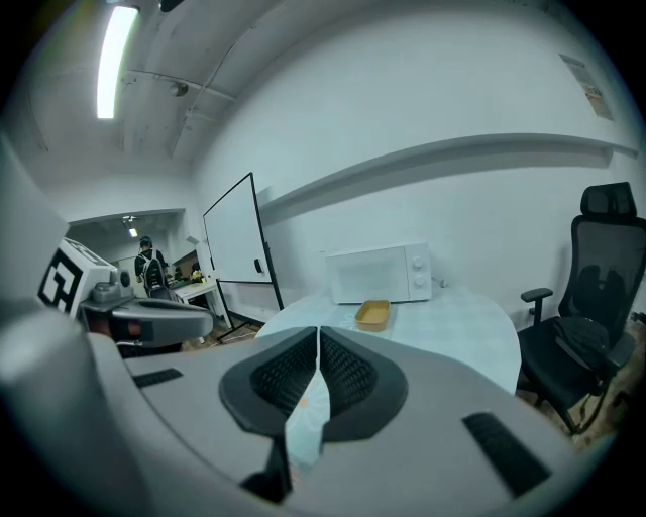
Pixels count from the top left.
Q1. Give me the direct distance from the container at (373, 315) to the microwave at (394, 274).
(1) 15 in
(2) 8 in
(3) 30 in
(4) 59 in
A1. (2) 8 in

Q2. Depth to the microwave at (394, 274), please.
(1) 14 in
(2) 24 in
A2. (2) 24 in

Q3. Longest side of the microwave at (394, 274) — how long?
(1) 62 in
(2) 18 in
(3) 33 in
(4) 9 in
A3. (2) 18 in

